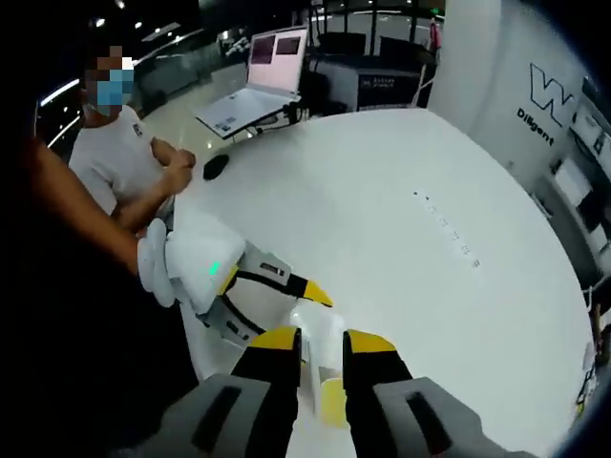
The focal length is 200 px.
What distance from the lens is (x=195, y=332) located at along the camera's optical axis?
289mm

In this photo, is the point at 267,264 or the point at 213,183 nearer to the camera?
the point at 267,264

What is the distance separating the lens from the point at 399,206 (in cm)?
40.0

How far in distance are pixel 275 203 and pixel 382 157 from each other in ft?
0.944

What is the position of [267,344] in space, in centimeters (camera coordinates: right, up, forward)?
(-2.2, -5.4, 8.8)

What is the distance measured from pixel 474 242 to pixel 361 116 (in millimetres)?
481

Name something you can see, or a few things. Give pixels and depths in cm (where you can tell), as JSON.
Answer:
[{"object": "mouse", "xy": [216, 167], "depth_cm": 44.3}, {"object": "laptop", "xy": [258, 80]}]

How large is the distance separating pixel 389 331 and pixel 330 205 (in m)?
0.261

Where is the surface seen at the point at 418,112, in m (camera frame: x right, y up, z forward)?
(0.403, 0.474, 0.586)

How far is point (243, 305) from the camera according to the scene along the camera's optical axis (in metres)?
0.316

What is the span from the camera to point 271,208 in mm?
394

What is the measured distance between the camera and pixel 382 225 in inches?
14.95

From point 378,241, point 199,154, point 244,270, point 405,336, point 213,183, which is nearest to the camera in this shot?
point 244,270

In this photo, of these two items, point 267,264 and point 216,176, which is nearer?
point 267,264

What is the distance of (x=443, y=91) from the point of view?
0.691 m

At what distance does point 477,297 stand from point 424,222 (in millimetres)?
211

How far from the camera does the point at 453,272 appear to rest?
1.109 ft

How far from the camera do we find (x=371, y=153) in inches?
18.29
